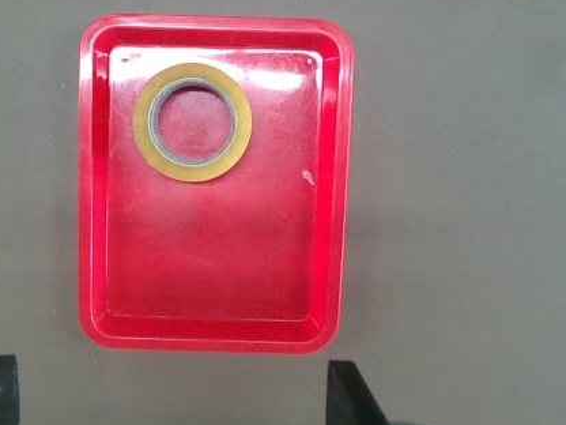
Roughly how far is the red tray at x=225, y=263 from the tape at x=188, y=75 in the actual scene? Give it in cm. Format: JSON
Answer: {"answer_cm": 19.9}
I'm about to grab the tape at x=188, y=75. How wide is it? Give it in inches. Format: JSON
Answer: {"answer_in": 4.3}
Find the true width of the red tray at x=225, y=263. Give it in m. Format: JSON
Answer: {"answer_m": 0.262}
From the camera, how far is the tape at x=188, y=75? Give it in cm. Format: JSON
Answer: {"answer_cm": 49.1}
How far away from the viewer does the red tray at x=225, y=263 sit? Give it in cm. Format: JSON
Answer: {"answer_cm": 55.6}
